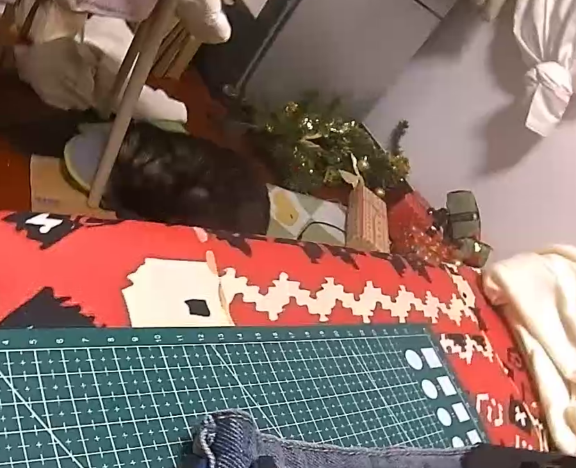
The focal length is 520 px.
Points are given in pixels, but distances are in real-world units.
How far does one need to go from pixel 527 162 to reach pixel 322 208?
2.066 ft

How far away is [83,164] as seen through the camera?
948 mm

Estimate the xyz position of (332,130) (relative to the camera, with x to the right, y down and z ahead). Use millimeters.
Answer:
(139, -321, 1571)

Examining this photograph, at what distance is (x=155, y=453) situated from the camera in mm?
154

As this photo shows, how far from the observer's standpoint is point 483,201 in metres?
1.516

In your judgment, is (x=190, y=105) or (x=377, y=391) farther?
(x=190, y=105)

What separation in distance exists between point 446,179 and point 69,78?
1.154m

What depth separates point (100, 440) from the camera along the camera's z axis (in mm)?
146

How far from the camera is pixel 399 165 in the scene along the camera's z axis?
5.656ft

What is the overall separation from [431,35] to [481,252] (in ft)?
2.691

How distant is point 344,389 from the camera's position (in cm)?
23.0

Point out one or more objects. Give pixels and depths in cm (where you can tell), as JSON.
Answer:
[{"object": "green cutting mat", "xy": [108, 413], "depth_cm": 15.5}, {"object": "chair", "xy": [121, 93]}]

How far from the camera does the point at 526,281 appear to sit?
386mm

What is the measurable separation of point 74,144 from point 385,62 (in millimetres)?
1099

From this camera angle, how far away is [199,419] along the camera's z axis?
0.571 ft

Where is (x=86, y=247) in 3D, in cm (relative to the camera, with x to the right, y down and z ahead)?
(-8.4, 0.3, 20.6)

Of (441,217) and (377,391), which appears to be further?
(441,217)

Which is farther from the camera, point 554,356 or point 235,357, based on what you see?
point 554,356
